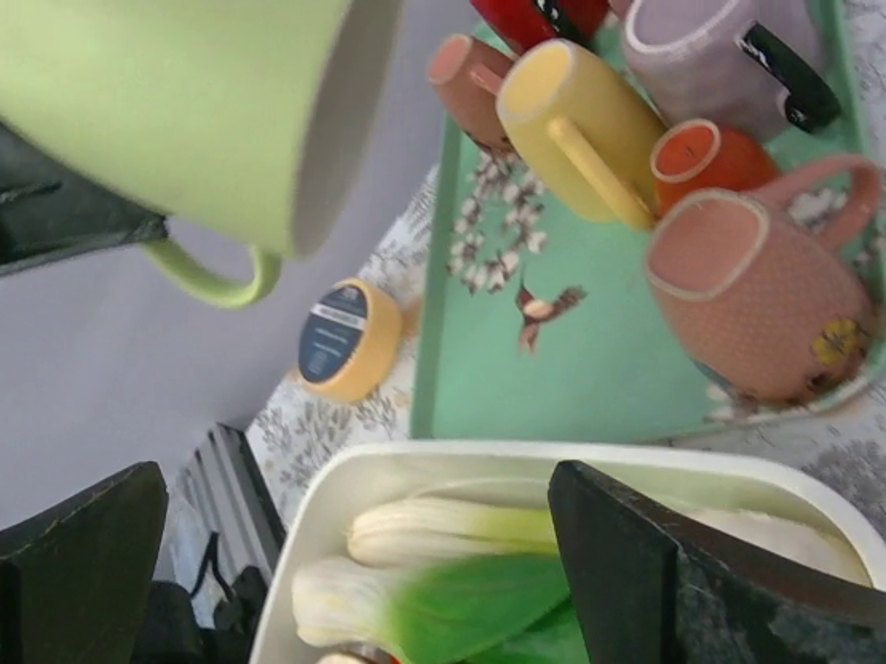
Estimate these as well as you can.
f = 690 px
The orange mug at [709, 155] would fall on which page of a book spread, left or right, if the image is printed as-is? right
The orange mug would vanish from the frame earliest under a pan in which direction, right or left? left
